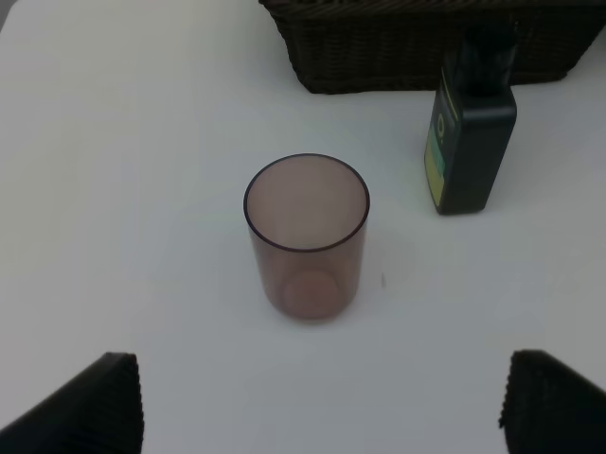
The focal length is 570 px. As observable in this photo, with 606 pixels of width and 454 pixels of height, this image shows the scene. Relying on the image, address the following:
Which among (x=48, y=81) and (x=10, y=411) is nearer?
(x=10, y=411)

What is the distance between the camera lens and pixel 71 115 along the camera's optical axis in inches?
19.08

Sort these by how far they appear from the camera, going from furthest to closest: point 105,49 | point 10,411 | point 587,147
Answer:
point 105,49
point 587,147
point 10,411

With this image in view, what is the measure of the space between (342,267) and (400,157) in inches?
6.61

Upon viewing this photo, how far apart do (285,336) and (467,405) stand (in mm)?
116

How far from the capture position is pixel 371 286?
1.271 feet

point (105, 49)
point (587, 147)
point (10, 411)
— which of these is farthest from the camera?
point (105, 49)

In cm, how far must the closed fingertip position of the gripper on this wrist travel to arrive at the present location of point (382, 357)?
24.2

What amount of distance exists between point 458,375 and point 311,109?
25.4 centimetres

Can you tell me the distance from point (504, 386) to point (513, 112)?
0.533ft

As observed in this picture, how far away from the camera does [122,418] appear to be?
11.1 cm

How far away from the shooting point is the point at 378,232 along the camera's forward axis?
1.357ft

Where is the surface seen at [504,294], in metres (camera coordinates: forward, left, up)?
(0.382, -0.129, -0.042)

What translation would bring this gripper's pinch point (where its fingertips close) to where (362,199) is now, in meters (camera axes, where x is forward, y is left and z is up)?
(0.194, -0.026, 0.048)

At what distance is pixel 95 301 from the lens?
38.2 cm

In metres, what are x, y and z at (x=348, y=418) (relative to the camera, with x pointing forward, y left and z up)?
(0.334, -0.023, -0.109)

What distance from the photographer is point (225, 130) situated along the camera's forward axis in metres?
0.47

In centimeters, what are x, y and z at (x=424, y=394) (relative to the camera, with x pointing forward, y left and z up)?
(34.2, -6.8, -9.7)

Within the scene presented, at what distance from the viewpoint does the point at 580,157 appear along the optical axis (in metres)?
0.46

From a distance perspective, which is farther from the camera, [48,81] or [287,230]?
[48,81]

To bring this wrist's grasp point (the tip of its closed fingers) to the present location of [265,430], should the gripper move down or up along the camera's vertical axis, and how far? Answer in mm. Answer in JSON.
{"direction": "down", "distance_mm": 85}

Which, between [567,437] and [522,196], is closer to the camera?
[567,437]

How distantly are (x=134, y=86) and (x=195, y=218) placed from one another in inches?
6.26

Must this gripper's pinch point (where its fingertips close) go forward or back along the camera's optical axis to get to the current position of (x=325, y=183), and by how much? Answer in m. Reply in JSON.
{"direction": "forward", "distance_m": 0.221}

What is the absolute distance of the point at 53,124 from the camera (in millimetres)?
479

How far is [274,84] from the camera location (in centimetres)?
50.8

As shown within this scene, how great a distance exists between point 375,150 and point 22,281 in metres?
0.28
